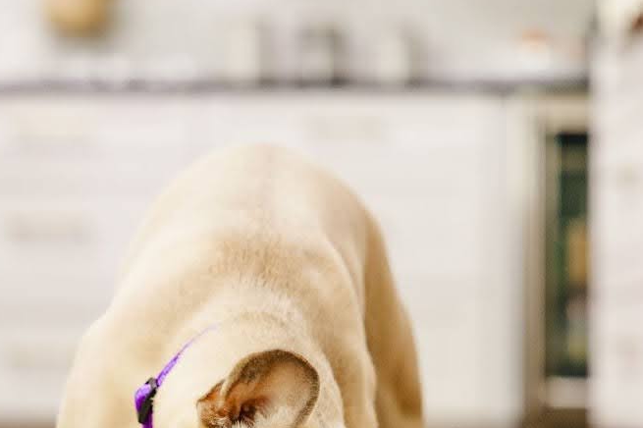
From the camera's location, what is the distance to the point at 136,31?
6.13m

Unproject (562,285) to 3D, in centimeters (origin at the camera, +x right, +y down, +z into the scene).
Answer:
(79, 23, 531)

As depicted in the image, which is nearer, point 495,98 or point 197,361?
point 197,361

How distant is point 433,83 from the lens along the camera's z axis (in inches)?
209

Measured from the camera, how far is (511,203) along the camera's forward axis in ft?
17.4

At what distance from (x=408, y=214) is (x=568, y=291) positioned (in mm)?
582

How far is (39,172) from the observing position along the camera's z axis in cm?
525

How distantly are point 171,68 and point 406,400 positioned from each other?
408 cm

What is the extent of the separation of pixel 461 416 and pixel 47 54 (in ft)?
6.98

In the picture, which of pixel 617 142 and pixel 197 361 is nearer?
pixel 197 361

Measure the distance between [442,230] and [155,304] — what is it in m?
3.70

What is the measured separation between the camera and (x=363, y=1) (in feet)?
20.4

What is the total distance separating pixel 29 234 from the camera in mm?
5235

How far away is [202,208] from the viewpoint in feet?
6.13

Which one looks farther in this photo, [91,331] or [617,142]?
[617,142]

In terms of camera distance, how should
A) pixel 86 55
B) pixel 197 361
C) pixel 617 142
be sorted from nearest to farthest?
1. pixel 197 361
2. pixel 617 142
3. pixel 86 55

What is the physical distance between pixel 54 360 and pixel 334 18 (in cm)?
181

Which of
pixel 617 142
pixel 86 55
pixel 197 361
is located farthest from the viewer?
pixel 86 55

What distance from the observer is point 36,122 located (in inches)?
207

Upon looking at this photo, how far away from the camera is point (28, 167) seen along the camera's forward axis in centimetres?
525

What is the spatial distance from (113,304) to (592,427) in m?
3.62

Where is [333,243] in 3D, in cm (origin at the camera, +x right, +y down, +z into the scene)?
(1, 4, 194)

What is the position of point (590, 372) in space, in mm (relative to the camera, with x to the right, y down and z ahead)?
(880, 519, 5280)
